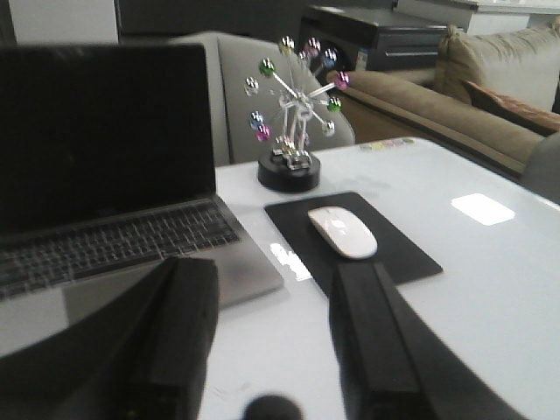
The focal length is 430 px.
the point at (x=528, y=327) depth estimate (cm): 46.4
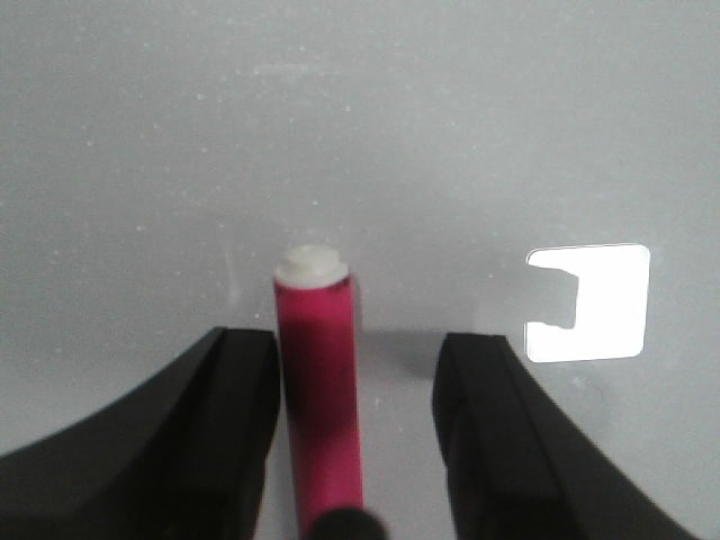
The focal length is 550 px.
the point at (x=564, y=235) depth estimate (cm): 11.3
